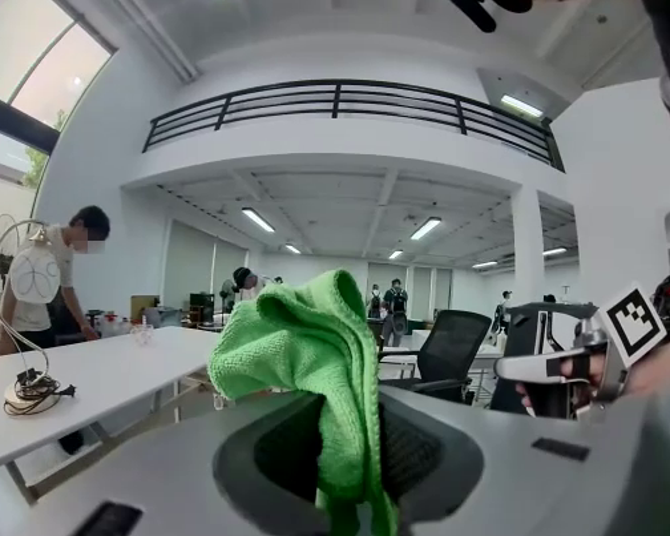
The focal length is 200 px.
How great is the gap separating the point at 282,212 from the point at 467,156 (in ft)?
11.174

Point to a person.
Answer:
(73, 254)

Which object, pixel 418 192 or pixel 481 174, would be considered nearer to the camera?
pixel 481 174

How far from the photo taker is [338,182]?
9.484 ft

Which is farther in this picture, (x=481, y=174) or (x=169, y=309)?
(x=169, y=309)

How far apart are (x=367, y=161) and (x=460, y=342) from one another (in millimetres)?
1837

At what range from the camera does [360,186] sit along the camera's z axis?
2944 millimetres

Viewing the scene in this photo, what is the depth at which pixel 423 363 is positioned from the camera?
1.239 m

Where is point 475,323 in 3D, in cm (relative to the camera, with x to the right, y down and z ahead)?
(82.4, 31.3, 100.2)

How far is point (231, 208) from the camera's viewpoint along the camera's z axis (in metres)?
3.941

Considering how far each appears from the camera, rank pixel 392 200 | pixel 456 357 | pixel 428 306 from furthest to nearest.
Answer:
pixel 428 306, pixel 392 200, pixel 456 357

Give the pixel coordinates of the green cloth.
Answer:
[315,349]

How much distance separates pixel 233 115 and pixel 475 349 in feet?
11.681

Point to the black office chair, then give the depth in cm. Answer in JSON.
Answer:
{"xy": [455, 342], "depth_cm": 106.8}

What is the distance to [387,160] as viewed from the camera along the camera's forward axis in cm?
188.4

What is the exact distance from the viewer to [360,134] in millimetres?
1867

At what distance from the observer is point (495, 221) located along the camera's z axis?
9.743 feet

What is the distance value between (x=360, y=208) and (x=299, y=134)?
6.532 feet

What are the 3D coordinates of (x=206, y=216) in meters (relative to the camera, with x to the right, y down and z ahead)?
(-3.046, -1.288, 4.308)

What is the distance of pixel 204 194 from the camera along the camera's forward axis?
3.300 metres
